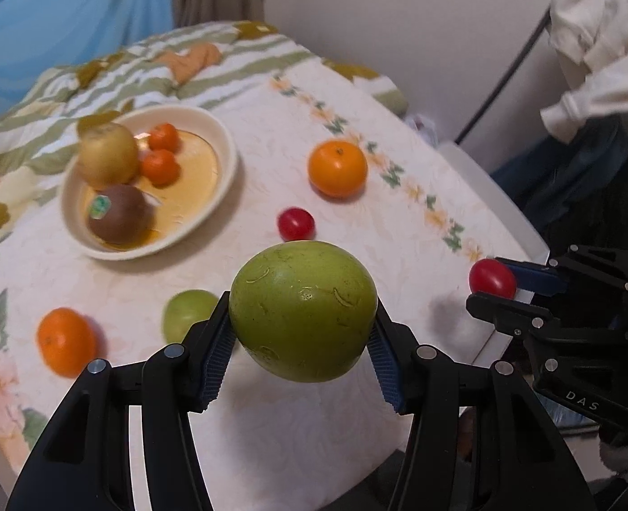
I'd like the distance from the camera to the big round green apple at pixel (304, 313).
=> Around 8.0 cm.
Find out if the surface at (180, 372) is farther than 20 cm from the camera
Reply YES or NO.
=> NO.
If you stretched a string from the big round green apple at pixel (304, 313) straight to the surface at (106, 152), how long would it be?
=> Around 24.8 cm.
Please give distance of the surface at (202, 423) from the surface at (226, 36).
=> Around 109.6 cm.
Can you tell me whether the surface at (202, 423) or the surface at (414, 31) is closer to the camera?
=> The surface at (202, 423).
